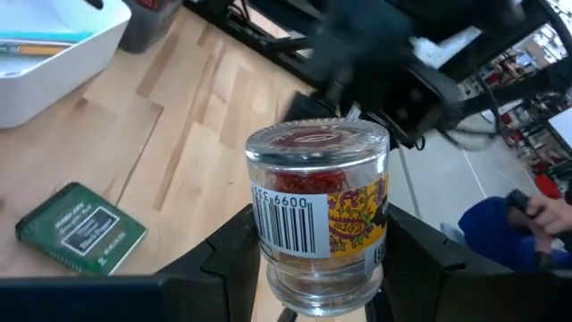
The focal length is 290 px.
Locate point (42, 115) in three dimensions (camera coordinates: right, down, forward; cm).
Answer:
(-26.5, -5.1, 30.8)

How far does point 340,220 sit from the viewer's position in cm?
7.3

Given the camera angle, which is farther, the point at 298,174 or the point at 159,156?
the point at 159,156

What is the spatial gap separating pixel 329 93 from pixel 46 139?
0.294 metres

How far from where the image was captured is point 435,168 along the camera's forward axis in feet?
9.969

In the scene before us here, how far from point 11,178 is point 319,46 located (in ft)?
0.989

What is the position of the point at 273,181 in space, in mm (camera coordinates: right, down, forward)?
(-4, 4, 73)

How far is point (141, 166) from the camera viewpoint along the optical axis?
1.127 feet

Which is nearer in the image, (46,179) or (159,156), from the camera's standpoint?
(46,179)

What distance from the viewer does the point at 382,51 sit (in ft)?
0.604

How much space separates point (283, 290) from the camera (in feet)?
0.283

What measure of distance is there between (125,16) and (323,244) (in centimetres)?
39.7

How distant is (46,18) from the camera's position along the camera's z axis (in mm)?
363

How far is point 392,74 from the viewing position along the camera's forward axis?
8.73 inches

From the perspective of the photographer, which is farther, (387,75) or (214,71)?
(214,71)

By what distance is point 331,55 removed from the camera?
6.41 inches

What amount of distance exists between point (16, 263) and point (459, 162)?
4.099m
